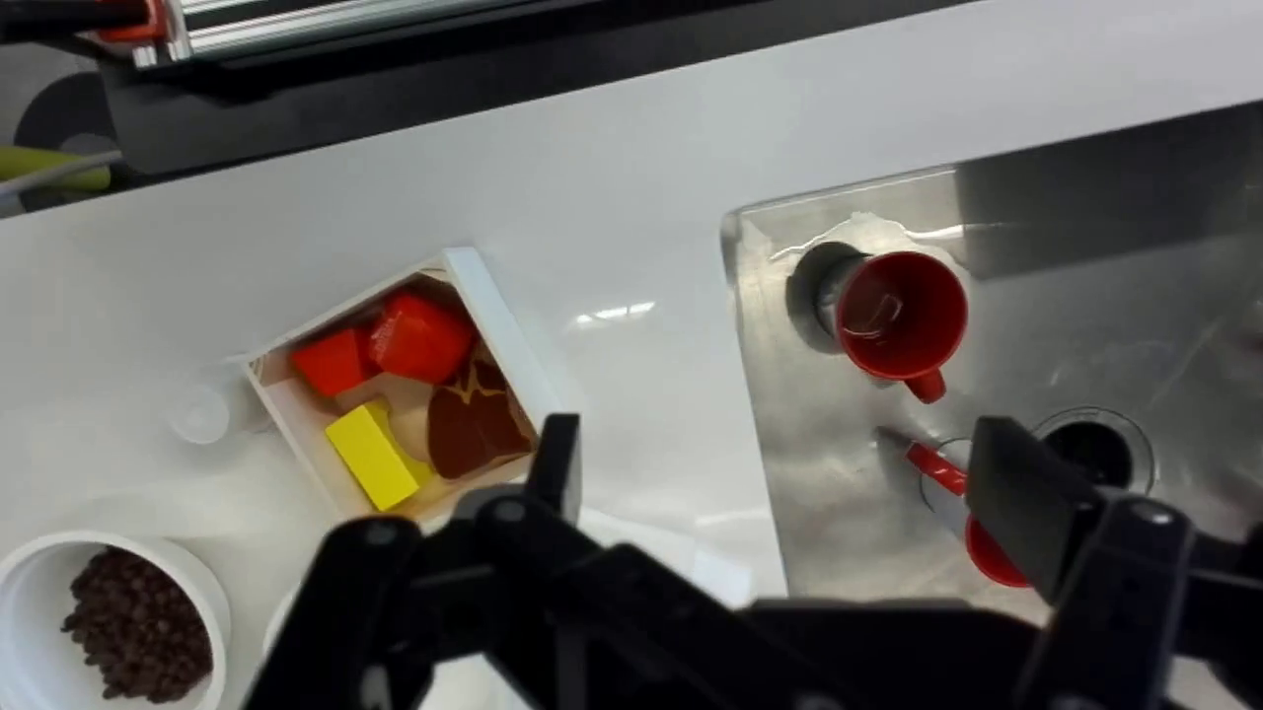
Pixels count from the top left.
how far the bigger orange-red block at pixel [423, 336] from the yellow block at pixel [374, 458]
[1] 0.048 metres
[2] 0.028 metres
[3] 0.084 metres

3

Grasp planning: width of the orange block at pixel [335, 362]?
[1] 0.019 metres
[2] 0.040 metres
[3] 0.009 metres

2

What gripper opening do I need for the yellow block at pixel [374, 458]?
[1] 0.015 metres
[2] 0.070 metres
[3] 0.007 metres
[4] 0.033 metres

4

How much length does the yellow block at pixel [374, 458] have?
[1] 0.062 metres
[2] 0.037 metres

1

